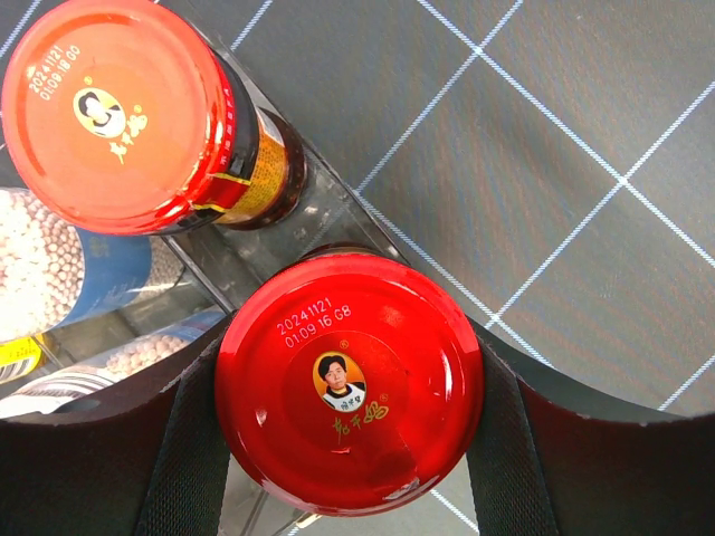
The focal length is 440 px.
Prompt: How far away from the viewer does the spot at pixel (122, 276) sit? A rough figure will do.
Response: 19 centimetres

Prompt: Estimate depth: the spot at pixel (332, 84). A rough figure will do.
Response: 25 centimetres

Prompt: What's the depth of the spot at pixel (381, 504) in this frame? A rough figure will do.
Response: 10 centimetres

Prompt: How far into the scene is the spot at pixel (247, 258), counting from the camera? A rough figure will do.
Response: 26 centimetres

